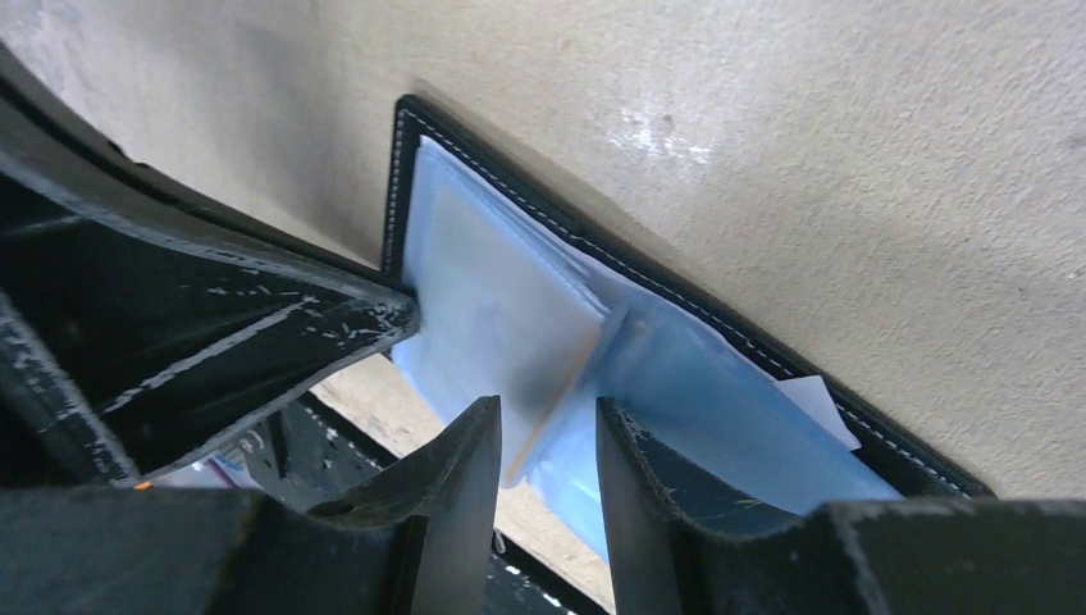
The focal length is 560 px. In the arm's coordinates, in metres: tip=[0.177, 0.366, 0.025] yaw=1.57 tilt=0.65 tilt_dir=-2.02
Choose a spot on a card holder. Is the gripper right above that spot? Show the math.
Card holder: at (564, 323)
Spot straight below the gripper: (552, 407)
Gap right in the picture ≈ 0.003 m
Gap up in the picture ≈ 0.029 m
Picture right, in the arm's axes = (cos(yaw), sin(yaw)) = (cos(1.57), sin(1.57)) = (0.001, 1.000)
Picture up, in the arm's axes = (-sin(yaw), cos(yaw)) = (-1.000, 0.001)
Move = gap right × picture right + gap up × picture up = 0.003 × (0.001, 1.000) + 0.029 × (-1.000, 0.001) = (-0.029, 0.003) m
Goal = tip + move = (0.177, 0.366) + (-0.029, 0.003) = (0.148, 0.369) m
Distance to move = √((-0.029)² + 0.003²) = 0.029 m
Lined up (within 0.02 m)? 0.029 ≥ 0.02, so no
